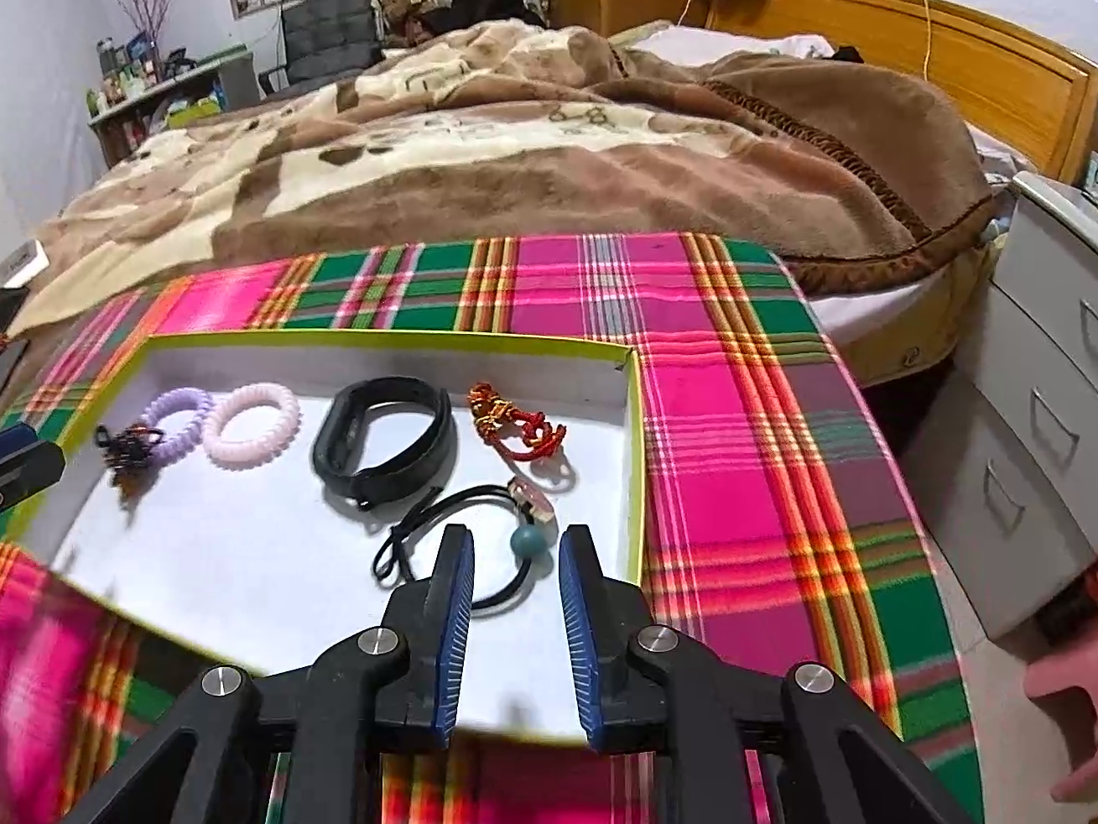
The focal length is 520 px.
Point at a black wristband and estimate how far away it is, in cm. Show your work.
Position in the image: (406, 471)
Endpoints: (312, 462), (453, 417)
Span in pixels = √((453 − 312)² + (462 − 417)²) = 148 px
Physical span ≈ 6.0 cm
Distance = focal length × physical span ÷ span in pixels = 520 × 6.0 ÷ 148 = 21.1 cm
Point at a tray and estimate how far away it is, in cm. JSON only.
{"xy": [247, 566], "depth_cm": 18.1}
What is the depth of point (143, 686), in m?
0.143
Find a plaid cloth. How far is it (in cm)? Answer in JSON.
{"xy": [783, 532], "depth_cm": 17.6}
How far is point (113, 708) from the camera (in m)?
0.134
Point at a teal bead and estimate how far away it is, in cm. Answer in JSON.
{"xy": [527, 539], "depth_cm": 17.3}
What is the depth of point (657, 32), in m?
1.304
